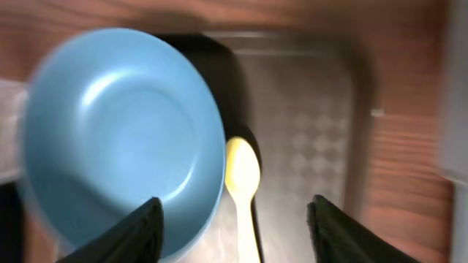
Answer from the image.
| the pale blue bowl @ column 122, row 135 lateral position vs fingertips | left: 11 cm |
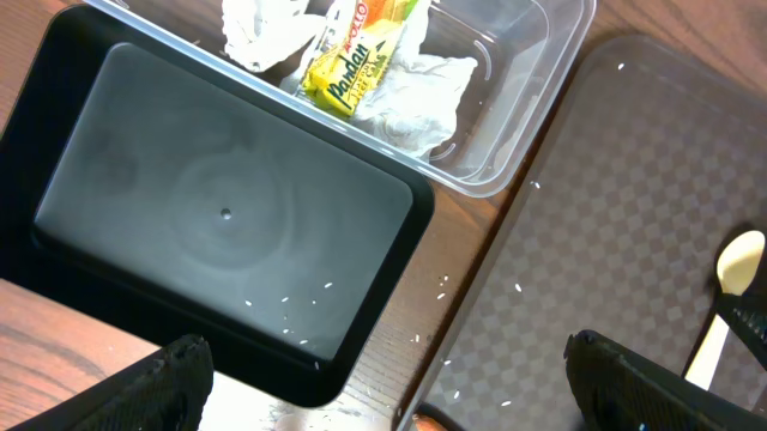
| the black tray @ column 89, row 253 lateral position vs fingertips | left: 23 cm |
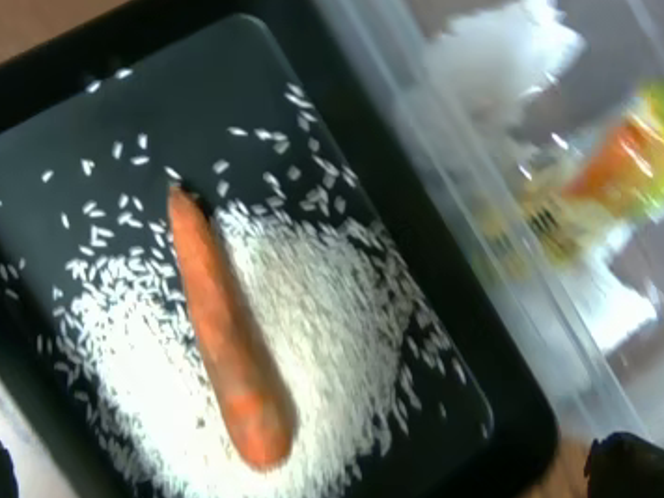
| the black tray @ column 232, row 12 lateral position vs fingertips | left: 3 cm |
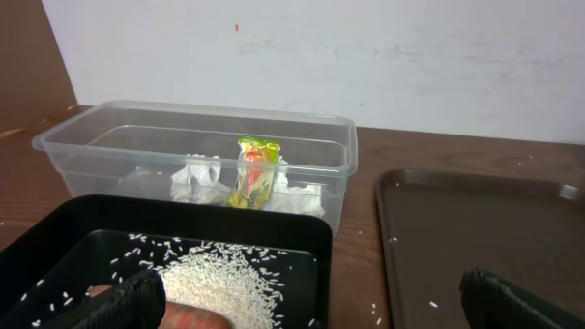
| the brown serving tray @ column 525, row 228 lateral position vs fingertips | right: 26 cm |
